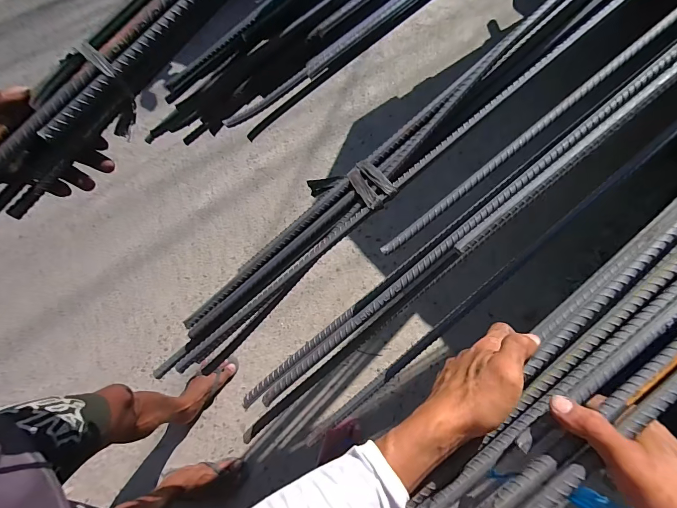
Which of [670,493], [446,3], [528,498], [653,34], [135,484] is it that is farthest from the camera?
[446,3]

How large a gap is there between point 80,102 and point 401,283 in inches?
13.33

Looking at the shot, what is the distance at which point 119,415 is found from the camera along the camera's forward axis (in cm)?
70.6

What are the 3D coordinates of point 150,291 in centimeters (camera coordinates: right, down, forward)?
(-70.1, 13.8, 132.7)

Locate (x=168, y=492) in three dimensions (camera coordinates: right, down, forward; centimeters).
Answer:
(-46.9, 65.7, 98.1)

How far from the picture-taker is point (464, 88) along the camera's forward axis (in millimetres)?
403

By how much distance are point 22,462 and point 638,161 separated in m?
0.857

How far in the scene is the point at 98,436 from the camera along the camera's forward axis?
659mm

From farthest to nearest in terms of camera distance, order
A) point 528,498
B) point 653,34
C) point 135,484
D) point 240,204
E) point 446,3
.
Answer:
point 446,3 > point 240,204 > point 135,484 > point 653,34 > point 528,498

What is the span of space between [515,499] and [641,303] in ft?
0.606

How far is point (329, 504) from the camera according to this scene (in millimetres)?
246

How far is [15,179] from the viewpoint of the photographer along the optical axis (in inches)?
13.66

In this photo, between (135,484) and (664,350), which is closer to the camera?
(664,350)

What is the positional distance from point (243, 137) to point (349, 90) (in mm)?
599

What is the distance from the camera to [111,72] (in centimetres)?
30.2

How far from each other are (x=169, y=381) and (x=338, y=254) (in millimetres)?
766

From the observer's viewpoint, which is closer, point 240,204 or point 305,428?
point 305,428

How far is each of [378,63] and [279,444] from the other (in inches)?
73.15

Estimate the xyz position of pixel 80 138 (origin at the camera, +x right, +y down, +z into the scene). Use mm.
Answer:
(-253, -114, 350)

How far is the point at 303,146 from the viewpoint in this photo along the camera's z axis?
165.0 cm

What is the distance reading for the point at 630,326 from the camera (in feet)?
0.958

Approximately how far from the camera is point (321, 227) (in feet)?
1.426

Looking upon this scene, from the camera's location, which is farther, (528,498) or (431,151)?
(431,151)
